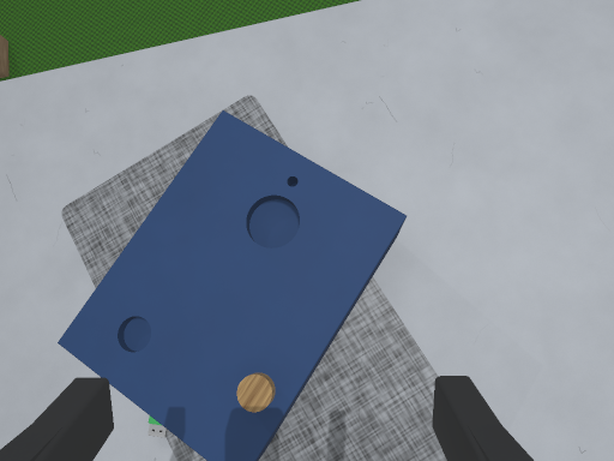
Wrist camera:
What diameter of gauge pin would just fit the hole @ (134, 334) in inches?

0.9 inches.

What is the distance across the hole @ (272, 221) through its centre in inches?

1.5 inches.

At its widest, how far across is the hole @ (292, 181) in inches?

0.3 inches.

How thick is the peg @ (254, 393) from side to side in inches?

0.8 inches.

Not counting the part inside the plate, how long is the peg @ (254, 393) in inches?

0.4 inches.

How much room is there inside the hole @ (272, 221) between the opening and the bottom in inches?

0.4 inches.

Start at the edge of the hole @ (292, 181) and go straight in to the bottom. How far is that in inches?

0.6 inches.

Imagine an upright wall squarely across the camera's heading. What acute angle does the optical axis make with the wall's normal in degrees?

76°.

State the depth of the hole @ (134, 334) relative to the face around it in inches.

0.3 inches.

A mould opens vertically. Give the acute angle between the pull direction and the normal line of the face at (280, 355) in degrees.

0°.

